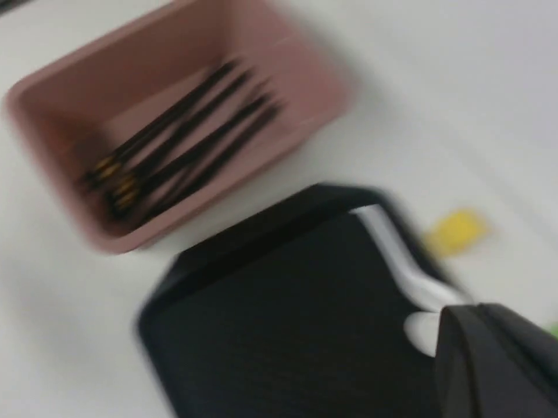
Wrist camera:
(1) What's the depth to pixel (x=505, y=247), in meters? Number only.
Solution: 0.597
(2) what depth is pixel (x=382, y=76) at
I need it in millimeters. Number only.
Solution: 700
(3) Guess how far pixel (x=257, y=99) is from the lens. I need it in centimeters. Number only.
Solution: 68.2
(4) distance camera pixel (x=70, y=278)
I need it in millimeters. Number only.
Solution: 586
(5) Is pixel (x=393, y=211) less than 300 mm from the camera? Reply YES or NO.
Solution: NO.
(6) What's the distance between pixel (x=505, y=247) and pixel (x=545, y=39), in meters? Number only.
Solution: 0.225
